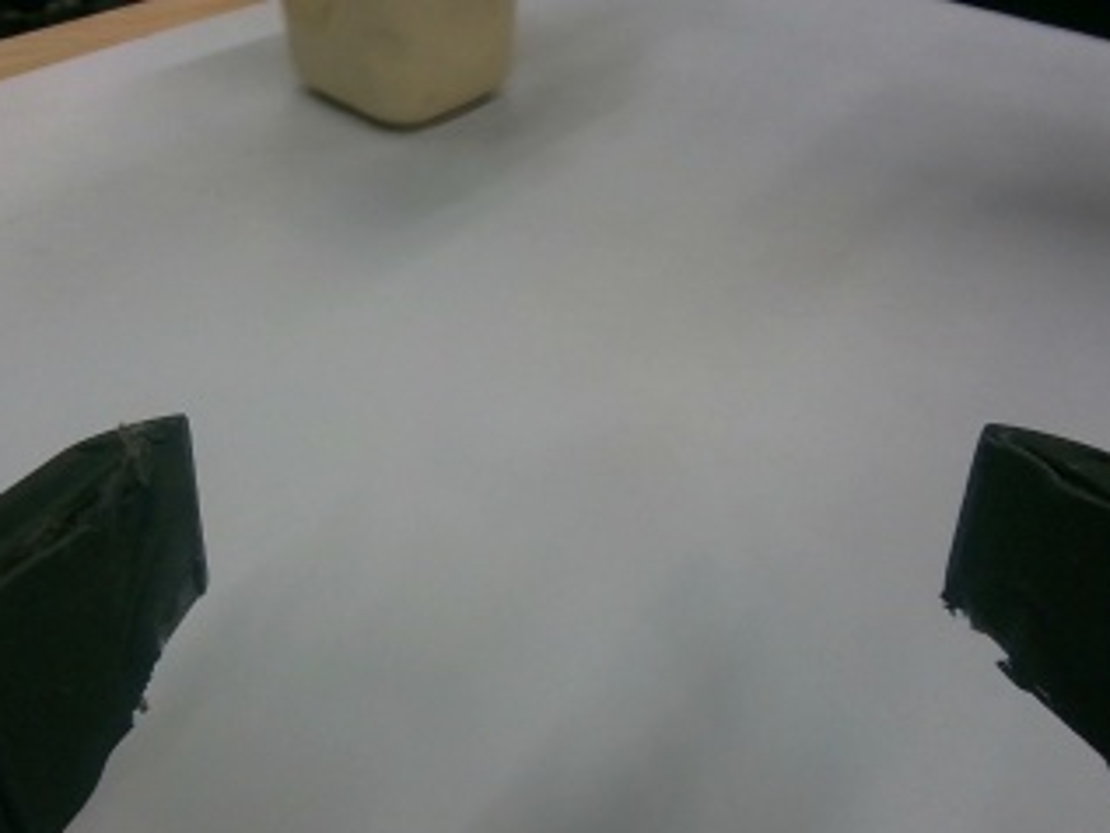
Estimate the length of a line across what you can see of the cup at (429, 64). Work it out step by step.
Real span ≈ 9.5 cm
Edges: (295, 64), (509, 64)
Apparent span = 509 − 295 = 214 px
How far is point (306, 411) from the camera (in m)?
0.21
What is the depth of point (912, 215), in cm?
31.1
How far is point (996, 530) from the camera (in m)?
0.08
